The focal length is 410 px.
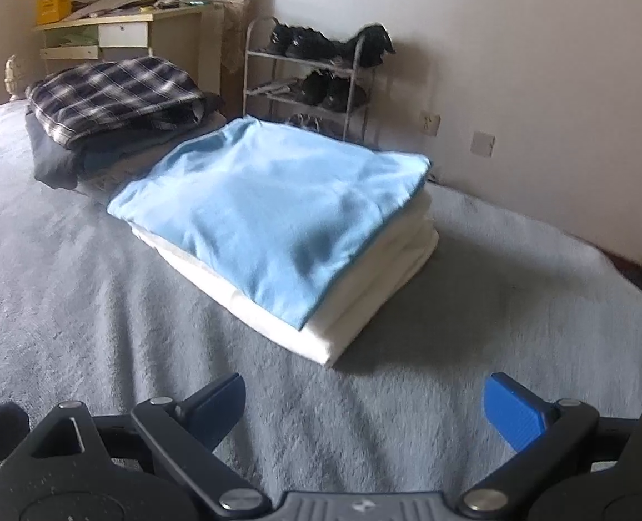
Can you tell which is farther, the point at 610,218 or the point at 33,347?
the point at 610,218

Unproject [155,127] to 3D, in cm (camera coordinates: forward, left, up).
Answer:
(52.0, 23.0, 18.3)

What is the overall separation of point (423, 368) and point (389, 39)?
1.29m

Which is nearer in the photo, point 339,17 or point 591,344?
point 591,344

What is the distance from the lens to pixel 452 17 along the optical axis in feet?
4.17

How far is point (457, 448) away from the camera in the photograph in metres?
0.29

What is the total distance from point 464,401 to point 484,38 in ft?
4.61

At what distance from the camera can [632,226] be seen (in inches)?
53.42

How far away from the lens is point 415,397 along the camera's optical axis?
1.093 feet

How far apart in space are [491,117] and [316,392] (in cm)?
142.2

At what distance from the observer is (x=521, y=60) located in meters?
1.26

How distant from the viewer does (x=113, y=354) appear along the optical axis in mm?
335

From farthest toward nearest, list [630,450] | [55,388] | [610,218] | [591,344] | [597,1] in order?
[610,218]
[597,1]
[591,344]
[55,388]
[630,450]

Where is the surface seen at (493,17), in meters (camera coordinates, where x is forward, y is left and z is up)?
(1.212, -0.594, 0.891)

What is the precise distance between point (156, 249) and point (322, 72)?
1203mm

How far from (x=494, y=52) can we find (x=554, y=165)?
0.49 metres

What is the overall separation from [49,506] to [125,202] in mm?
424

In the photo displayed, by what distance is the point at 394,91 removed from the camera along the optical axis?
1.51m

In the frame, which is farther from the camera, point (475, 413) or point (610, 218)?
point (610, 218)

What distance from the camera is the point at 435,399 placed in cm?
33.2

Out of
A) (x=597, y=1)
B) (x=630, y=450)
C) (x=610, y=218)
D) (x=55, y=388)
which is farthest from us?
(x=610, y=218)

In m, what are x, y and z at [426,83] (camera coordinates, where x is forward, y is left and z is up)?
(1.447, -0.389, 0.683)

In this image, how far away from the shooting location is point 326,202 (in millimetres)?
374
